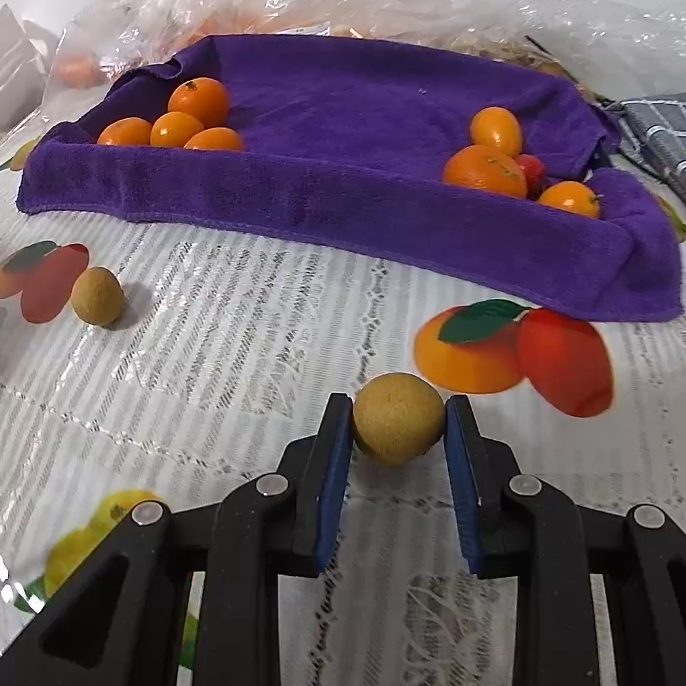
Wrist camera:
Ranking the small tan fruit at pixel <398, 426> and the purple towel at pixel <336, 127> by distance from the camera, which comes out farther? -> the purple towel
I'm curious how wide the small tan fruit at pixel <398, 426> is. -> 2.5 cm
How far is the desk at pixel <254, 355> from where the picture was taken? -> 14.6 cm
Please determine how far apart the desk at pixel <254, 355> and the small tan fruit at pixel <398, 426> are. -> 6.8 cm
